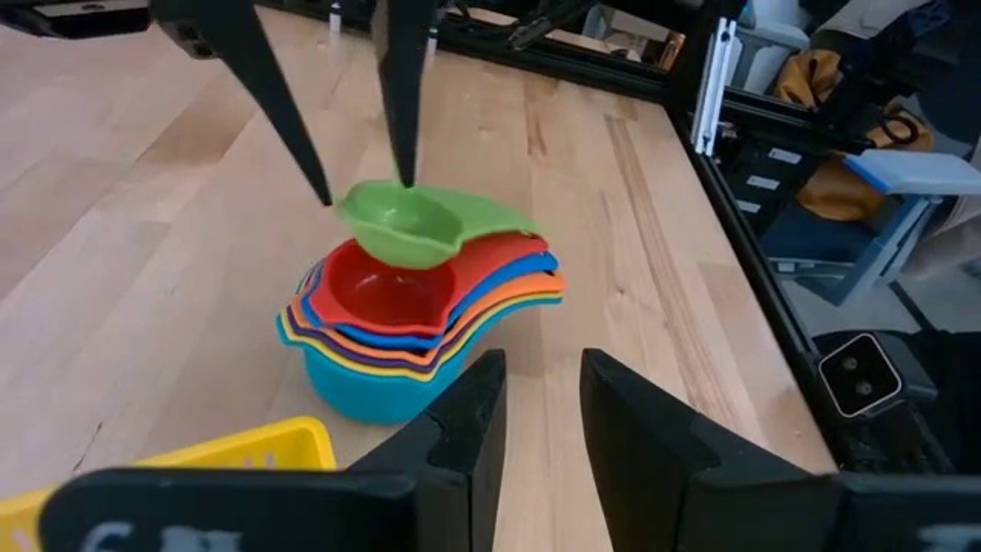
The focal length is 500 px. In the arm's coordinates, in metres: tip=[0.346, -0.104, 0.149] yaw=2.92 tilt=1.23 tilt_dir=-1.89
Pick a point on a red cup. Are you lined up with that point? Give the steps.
Red cup: at (383, 292)
Spot straight below the gripper: below the image
Gap right in the image ≈ -0.041 m
Gap up in the image ≈ 0.107 m
Image right, in the arm's axes = (cos(yaw), sin(yaw)) = (cos(2.92), sin(2.92)) = (-0.976, 0.220)
Image up, in the arm's axes = (-sin(yaw), cos(yaw)) = (-0.220, -0.976)
Move = gap right * image right + gap up * image up = -0.041 * (-0.976, 0.220) + 0.107 * (-0.220, -0.976) = (0.016, -0.113) m
Goal = tip + move = (0.346, -0.104) + (0.016, -0.113) = (0.362, -0.217) m
Distance to move = sqrt(0.016^2 + (-0.113)^2) = 0.114 m
Lined up (within 0.02 m)? 0.114 >= 0.02, so no
